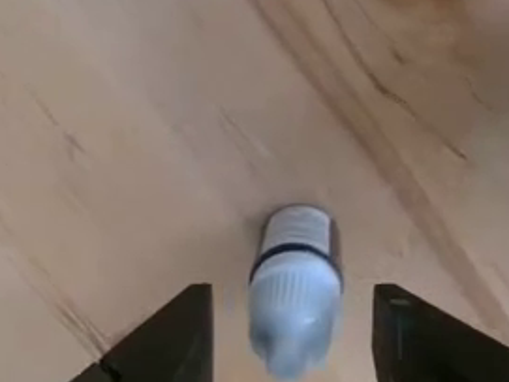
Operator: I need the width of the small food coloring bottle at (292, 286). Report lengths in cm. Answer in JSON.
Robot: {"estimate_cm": 1.7}
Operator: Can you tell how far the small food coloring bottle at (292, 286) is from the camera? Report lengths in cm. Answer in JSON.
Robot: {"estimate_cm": 10.8}
